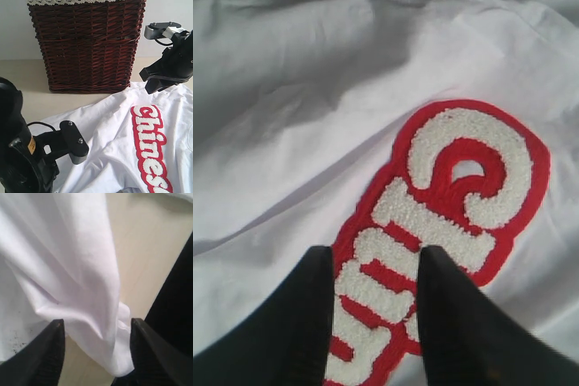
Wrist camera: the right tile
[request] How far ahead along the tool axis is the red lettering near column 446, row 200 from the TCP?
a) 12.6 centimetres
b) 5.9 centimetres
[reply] a
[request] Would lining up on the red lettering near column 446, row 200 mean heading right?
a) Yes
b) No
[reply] a
